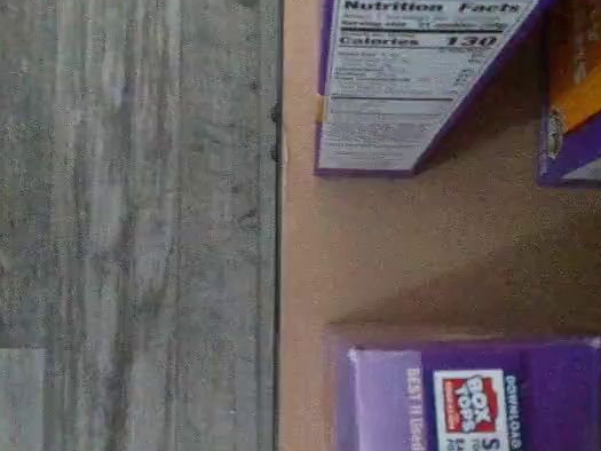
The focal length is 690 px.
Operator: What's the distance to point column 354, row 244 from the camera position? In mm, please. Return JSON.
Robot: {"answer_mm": 333}
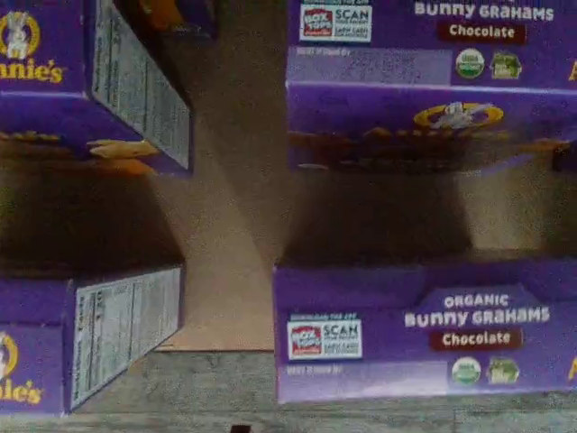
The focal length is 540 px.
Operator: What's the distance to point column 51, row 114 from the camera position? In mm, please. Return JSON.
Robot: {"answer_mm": 210}
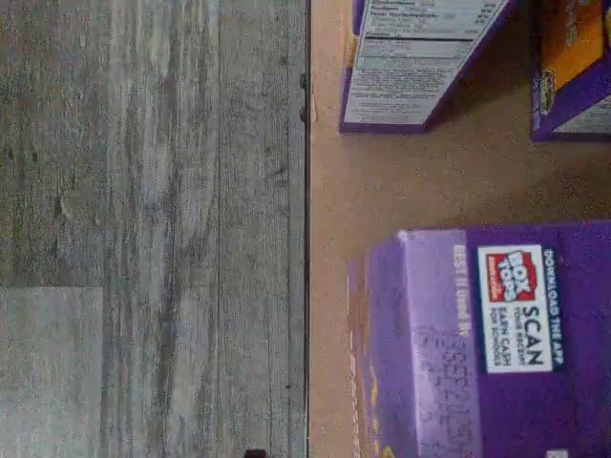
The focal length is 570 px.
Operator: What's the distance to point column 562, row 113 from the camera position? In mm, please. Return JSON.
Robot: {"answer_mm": 279}
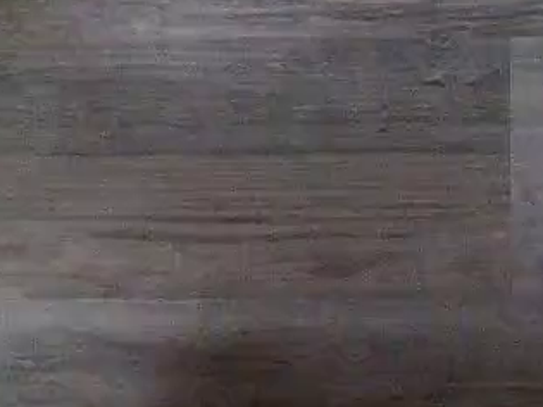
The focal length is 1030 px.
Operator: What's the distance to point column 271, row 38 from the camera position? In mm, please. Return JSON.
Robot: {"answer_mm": 737}
